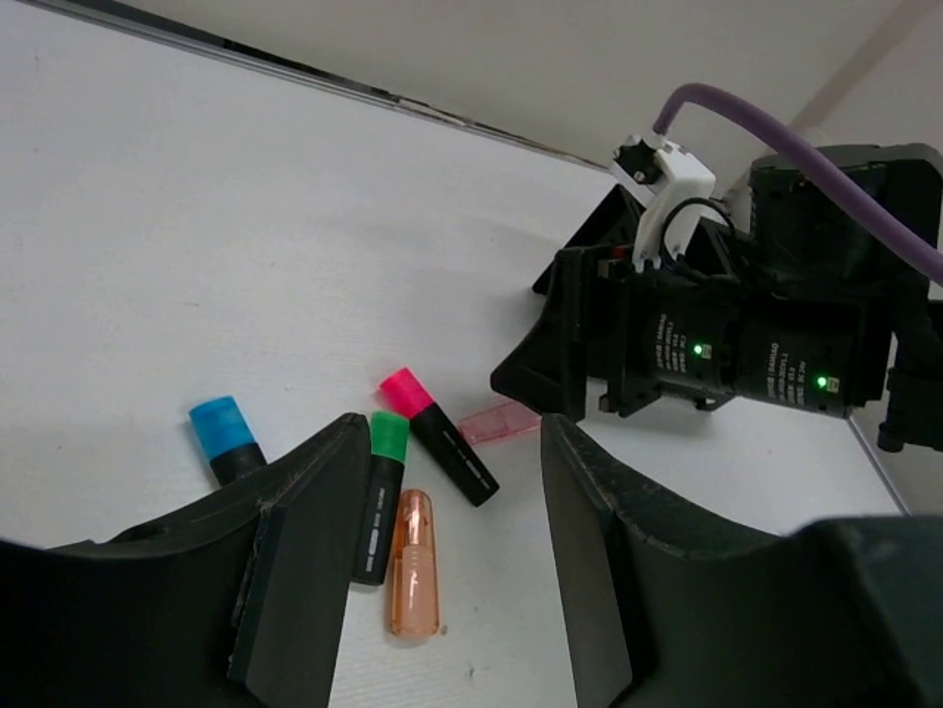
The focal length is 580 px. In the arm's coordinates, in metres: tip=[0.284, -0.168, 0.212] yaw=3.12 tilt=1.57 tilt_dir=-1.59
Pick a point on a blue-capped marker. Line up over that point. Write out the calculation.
Blue-capped marker: pixel (230, 449)
Going straight down, the gripper lands at: (287, 620)
Offset right in the image ≈ -0.050 m
Offset up in the image ≈ 0.077 m
Image right, in the arm's axes = (cos(yaw), sin(yaw)) = (cos(3.12), sin(3.12)) = (-1.000, 0.022)
Image up, in the arm's axes = (-sin(yaw), cos(yaw)) = (-0.022, -1.000)
Move = offset right × image right + offset up × image up = -0.050 × (-1.000, 0.022) + 0.077 × (-0.022, -1.000) = (0.048, -0.078) m
New position = tip + move = (0.284, -0.168) + (0.048, -0.078) = (0.332, -0.246) m
Length of the move = √(0.048² + (-0.078)²) = 0.092 m
Lined up before the move (within 0.02 m)? 0.092 ≥ 0.02, so no
